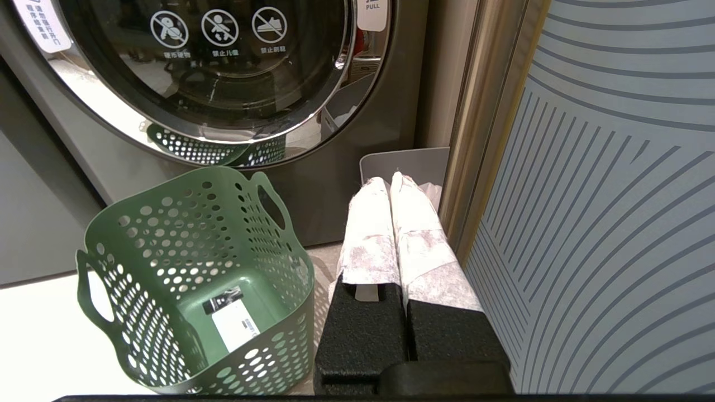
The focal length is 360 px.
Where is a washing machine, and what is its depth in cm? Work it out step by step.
Position in the image: (266, 85)
Endpoints: (50, 122), (414, 122)
Size in the image = 414 - 50 = 364 px
Actual size ≈ 66.7 cm
Depth = focal length * actual size / size in the image = 360 * 66.7 / 364 = 66.0 cm
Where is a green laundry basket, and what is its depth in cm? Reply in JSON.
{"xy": [187, 242], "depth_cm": 76.4}
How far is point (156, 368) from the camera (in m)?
0.540
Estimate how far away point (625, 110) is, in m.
0.207
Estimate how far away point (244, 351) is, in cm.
45.7
